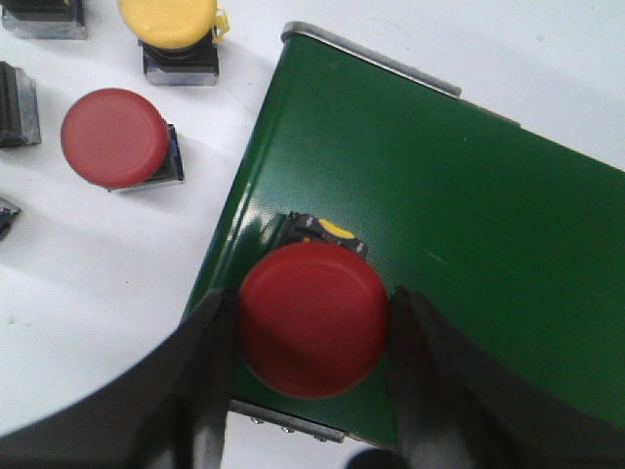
(1) the move from the red button at (113, 132) to the yellow button at (163, 23) in camera left/right, up/down, forward/back? In inches, please.
Solution: 0.7 right, 1.7 up, 0.2 forward
(2) Is the red button at (113, 132) slimmer than 3 inches?
Solution: yes
